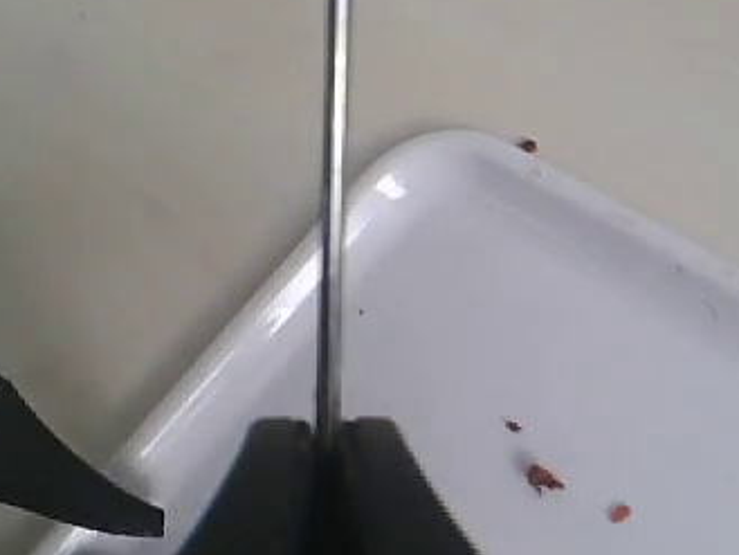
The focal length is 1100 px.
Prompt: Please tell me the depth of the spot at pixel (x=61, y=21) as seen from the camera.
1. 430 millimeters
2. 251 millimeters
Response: 1. 430 millimeters

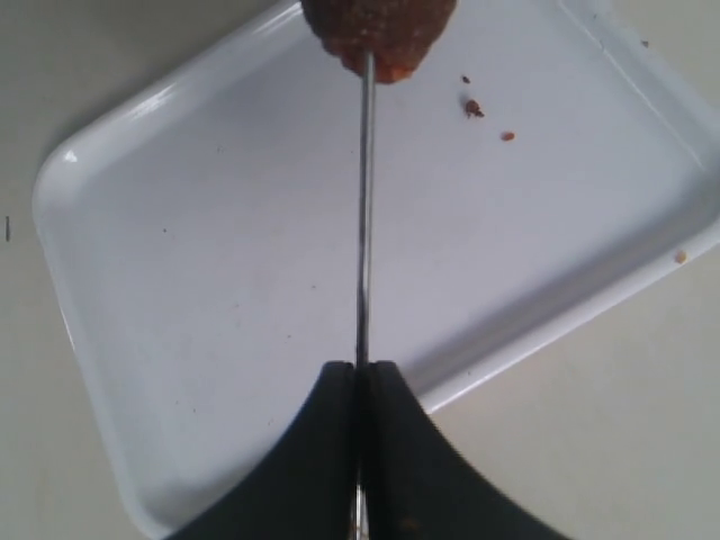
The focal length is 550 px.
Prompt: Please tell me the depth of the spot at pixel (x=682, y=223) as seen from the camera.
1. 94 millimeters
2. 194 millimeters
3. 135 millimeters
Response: 2. 194 millimeters

